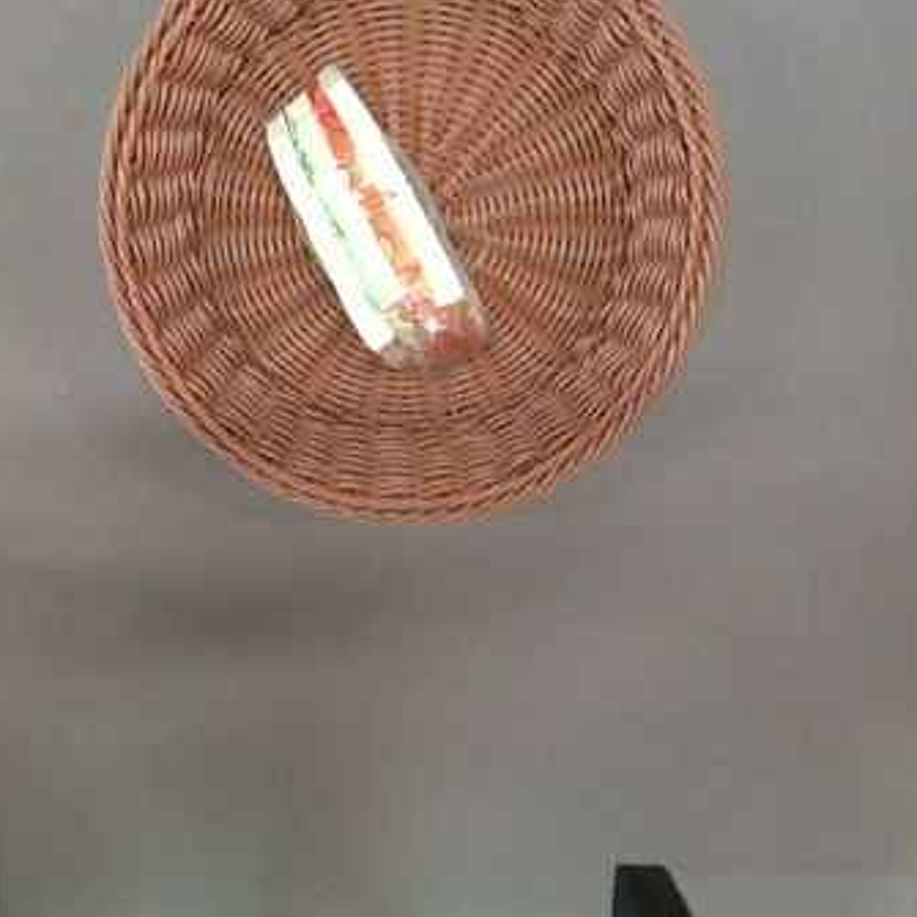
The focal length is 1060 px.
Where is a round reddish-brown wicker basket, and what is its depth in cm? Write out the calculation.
Position in the image: (598, 307)
Edges: (99, 198), (721, 198)
Apparent span = 721 - 99 = 622 px
True span ≈ 28.9 cm
Distance from the camera = focal length × true span / apparent span = 1060 × 28.9 / 622 = 49.3 cm
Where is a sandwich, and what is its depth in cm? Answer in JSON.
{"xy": [376, 220], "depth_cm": 45.3}
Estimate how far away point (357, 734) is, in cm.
65.6
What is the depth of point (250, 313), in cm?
55.6
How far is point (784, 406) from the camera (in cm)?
57.6
